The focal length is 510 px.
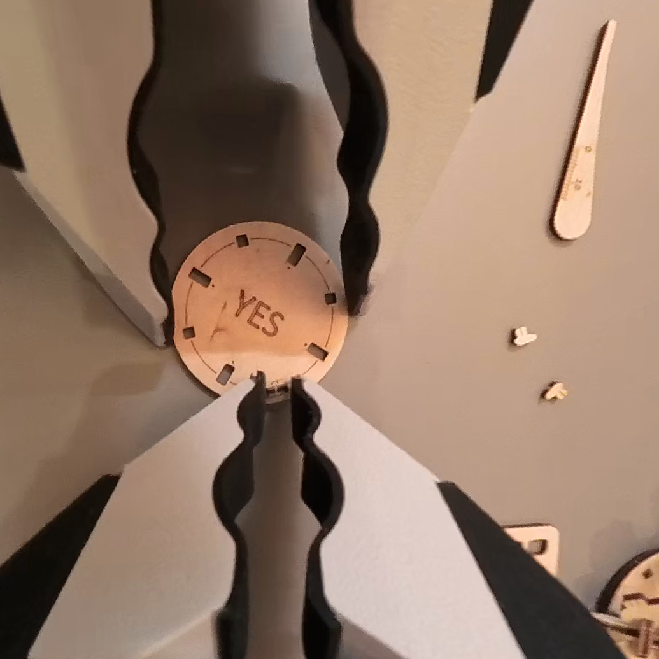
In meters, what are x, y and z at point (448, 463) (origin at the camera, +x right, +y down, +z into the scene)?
(0.039, 0.046, 0.170)

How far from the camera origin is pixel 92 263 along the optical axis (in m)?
0.114

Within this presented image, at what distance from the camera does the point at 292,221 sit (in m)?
0.160

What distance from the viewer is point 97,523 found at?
0.251 ft

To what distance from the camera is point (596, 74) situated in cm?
17.5

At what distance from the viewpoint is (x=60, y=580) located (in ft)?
0.215

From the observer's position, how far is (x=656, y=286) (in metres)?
0.184

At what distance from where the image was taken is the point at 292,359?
0.157 meters

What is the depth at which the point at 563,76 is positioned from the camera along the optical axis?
17.7cm

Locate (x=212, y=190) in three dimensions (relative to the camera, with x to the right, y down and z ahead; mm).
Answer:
(-35, -38, 155)

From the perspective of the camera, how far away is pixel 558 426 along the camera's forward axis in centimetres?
17.8

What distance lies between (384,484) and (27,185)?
8.6cm

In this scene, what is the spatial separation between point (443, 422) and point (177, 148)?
11.5 centimetres

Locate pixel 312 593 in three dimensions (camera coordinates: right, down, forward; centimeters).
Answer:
(-0.2, 3.8, 6.8)
